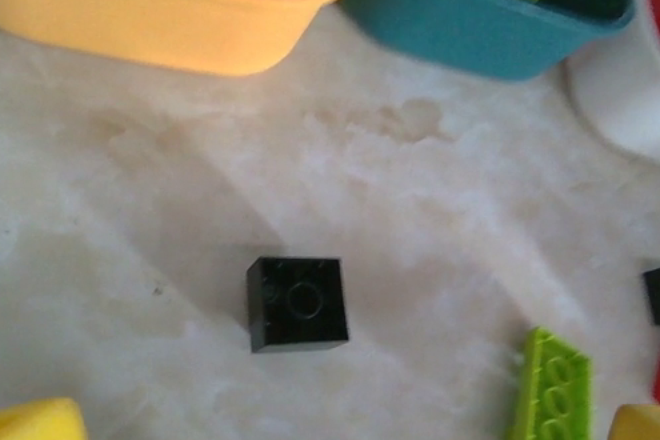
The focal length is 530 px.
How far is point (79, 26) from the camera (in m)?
0.184
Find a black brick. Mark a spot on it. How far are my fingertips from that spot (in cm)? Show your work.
Where the fingertips would meet: at (346, 429), depth ≈ 9.4 cm
Black brick: at (299, 303), depth ≈ 18.7 cm
Ahead = object depth - fingertip depth = 18.7 - 9.4 = 9.3 cm
Right of the fingertips ≈ -1.6 cm
Down from the fingertips ≈ -1.1 cm
Total distance = sqrt(ahead^2 + right^2 + down^2) = sqrt(9.3^2 + (-1.6)^2 + (-1.1)^2) = 9.5 cm
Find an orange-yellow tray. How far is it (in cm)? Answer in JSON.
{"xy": [126, 7], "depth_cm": 17.4}
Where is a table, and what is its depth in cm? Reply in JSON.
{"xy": [458, 220], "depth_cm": 26.1}
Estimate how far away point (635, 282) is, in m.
0.301
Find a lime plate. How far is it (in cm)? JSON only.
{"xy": [551, 426], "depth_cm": 21.8}
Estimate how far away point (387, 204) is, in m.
0.247
